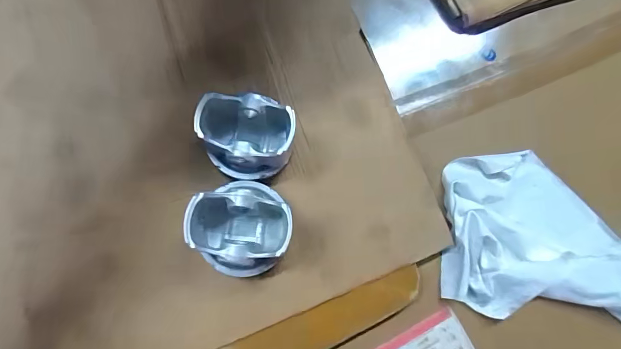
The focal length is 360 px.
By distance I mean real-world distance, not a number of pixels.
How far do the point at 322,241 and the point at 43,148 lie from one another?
0.263 metres

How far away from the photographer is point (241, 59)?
1.225ft

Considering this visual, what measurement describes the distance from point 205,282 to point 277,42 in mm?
249

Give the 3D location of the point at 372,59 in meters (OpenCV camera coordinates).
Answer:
(0.064, -0.119, 0.375)

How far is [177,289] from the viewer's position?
31.9 centimetres

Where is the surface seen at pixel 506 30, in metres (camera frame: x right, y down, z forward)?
(0.226, -0.167, 0.419)

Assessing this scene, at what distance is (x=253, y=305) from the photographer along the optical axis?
318 millimetres

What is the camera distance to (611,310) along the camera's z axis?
356mm

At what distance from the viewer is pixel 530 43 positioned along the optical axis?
1.398 feet

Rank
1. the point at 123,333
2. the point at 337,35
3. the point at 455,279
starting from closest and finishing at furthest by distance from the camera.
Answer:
the point at 123,333 < the point at 455,279 < the point at 337,35

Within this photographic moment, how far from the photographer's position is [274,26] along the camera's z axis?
0.389m

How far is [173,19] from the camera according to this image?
37.1 centimetres

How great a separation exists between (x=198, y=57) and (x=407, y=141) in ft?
0.747

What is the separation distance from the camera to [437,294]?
0.344 meters

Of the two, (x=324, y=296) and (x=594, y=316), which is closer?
(x=324, y=296)

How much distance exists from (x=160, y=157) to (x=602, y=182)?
475 mm

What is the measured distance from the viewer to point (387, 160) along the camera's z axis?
0.357 m

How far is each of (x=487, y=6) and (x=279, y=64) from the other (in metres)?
0.246

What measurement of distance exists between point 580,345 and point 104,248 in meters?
0.458

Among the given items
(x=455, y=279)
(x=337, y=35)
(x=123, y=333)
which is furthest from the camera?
(x=337, y=35)

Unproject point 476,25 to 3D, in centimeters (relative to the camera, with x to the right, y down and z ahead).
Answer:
(18.2, -16.3, 39.6)

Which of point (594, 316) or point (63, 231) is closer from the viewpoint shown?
point (63, 231)
